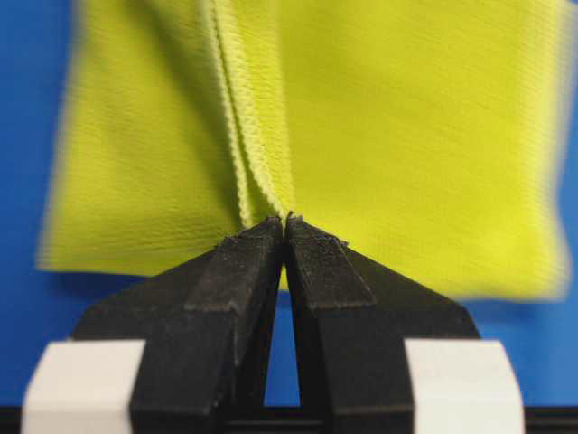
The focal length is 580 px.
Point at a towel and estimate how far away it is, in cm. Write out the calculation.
Location: (402, 122)
Opposite edges: (58, 137), (563, 150)
Apparent span = sqrt((563 - 58)^2 + (150 - 137)^2) = 505 px
True span: about 16.6 cm
Depth = focal length * true span / apparent span = 580 * 16.6 / 505 = 19.1 cm
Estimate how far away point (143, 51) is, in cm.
18.3
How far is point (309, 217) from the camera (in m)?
0.177
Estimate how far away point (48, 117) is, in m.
0.193
